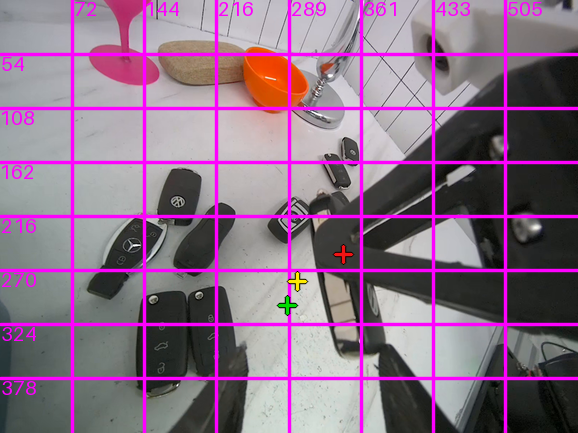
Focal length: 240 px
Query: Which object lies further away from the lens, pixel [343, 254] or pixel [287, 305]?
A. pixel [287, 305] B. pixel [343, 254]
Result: A.
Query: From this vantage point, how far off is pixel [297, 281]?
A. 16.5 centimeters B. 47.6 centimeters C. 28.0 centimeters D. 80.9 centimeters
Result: C.
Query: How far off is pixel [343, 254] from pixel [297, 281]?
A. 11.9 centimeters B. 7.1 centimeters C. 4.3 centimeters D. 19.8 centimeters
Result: D.
